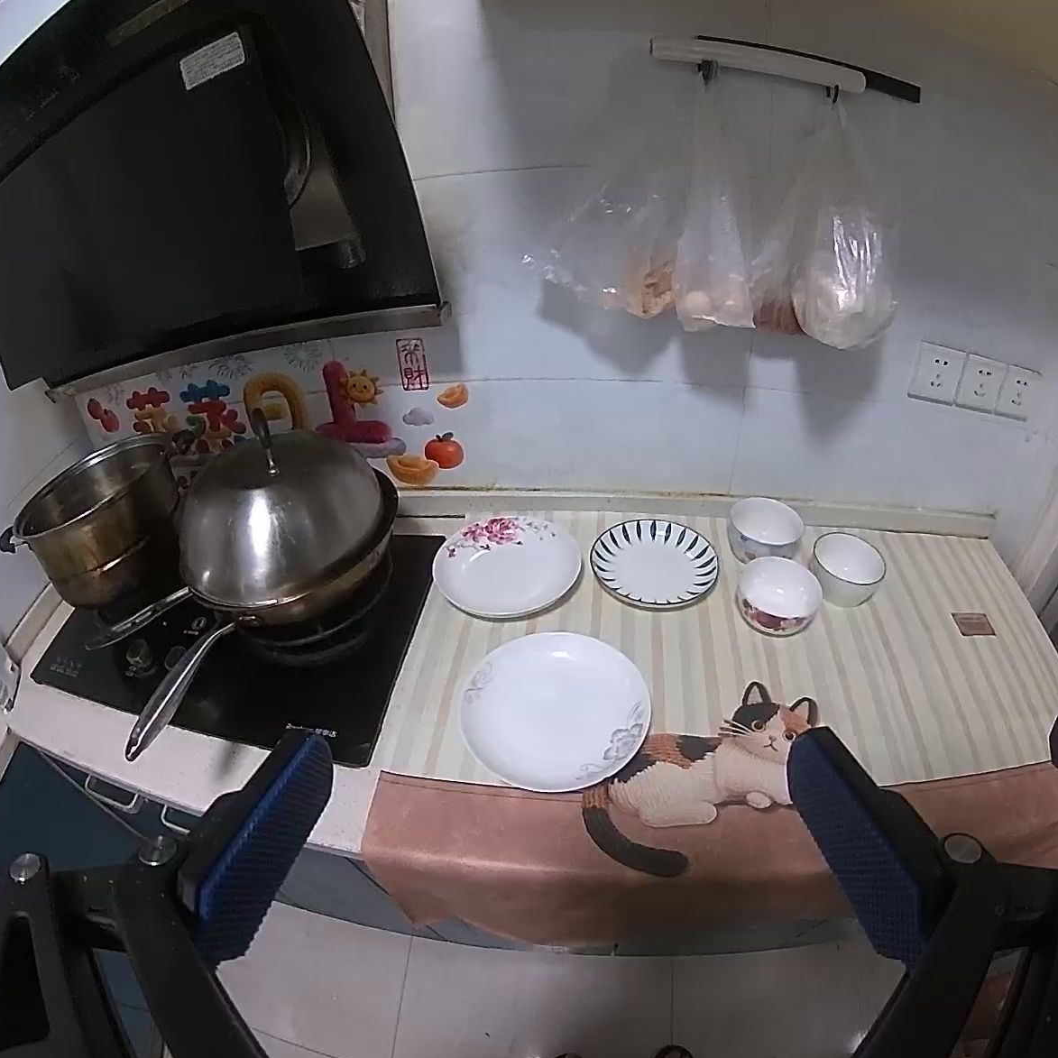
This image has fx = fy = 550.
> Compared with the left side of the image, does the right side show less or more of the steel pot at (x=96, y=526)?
Less
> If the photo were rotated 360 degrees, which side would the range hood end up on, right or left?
Left
